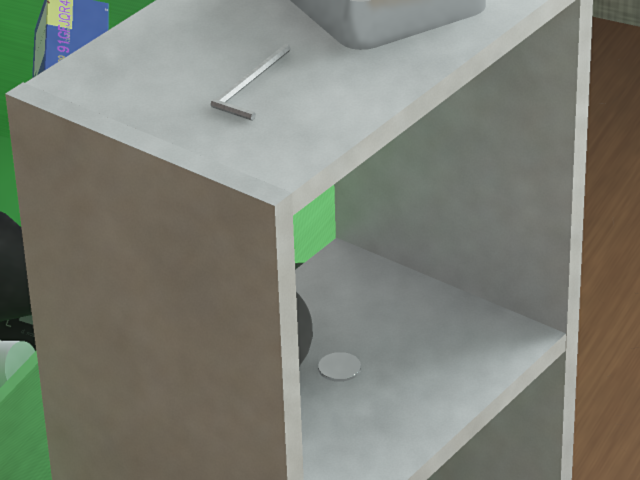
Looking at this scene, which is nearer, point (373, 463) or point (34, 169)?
point (34, 169)

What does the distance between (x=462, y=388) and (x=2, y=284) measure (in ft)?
1.209

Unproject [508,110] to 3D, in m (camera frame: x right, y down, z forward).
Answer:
(0.098, -0.067, 1.246)

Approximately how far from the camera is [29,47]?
183.2 centimetres

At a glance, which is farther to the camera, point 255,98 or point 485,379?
point 485,379

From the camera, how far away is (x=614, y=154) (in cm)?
185.9

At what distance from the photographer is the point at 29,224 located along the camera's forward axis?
3.722 feet

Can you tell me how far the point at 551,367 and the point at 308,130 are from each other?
0.310 meters

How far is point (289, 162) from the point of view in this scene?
1045 millimetres

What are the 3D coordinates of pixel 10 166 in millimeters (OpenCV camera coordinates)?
(-240, -57, 1863)

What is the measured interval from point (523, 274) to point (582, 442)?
1.025ft

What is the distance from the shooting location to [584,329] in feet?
5.513

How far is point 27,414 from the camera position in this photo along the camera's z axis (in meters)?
1.314

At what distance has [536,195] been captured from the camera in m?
1.263

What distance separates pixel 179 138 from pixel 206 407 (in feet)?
0.442

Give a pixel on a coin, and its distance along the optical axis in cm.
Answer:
(339,366), 127.8 cm

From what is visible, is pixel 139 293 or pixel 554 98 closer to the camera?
pixel 139 293

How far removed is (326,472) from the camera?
3.976ft
